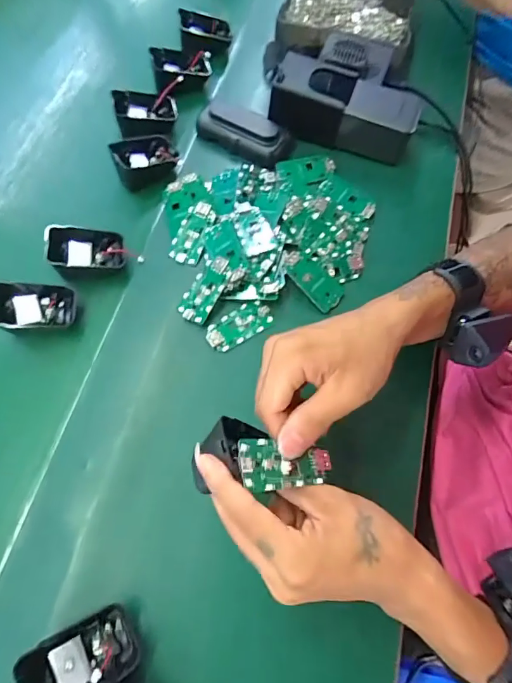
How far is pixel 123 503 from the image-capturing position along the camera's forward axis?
1.092 feet

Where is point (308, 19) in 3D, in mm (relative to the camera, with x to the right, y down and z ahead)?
(66, -408, 533)

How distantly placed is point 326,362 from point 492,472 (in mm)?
246

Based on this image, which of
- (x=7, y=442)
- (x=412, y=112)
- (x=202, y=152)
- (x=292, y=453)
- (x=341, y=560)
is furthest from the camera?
(x=7, y=442)

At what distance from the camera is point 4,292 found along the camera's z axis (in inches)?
14.59

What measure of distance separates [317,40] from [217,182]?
246 mm

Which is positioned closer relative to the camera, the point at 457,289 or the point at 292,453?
the point at 292,453

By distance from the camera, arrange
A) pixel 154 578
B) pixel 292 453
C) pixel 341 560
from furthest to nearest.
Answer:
pixel 154 578 → pixel 292 453 → pixel 341 560

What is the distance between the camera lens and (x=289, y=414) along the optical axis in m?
0.277

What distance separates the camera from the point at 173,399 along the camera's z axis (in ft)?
1.202

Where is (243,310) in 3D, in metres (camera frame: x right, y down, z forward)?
(-0.012, -0.029, 0.399)

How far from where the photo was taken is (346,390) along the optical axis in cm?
27.1

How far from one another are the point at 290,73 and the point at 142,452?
0.400 metres

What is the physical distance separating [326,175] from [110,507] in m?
0.390

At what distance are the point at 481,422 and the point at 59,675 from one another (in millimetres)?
404

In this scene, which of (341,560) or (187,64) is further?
(187,64)

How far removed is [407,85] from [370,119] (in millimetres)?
111

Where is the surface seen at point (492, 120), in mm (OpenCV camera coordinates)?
(390, -364, 694)

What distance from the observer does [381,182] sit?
0.473 m

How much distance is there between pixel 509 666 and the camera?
24.9 centimetres

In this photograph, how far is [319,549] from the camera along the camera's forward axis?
0.236m

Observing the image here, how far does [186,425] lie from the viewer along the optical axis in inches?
14.32

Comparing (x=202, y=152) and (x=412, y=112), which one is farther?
(x=202, y=152)
